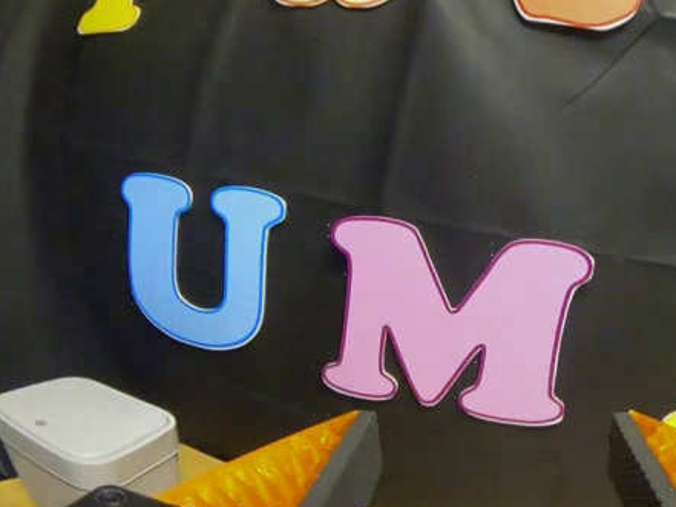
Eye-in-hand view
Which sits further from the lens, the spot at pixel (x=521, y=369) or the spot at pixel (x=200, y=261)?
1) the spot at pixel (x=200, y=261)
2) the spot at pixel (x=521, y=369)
1
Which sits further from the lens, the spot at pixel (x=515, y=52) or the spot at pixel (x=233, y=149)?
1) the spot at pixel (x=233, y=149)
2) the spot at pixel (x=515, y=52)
1
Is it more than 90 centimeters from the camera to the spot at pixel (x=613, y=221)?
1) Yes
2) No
2
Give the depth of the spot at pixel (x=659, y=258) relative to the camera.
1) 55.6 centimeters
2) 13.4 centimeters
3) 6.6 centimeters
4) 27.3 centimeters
1
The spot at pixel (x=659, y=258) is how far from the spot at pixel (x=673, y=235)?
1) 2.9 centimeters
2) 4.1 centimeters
2
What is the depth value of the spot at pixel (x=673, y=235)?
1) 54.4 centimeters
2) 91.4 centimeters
1
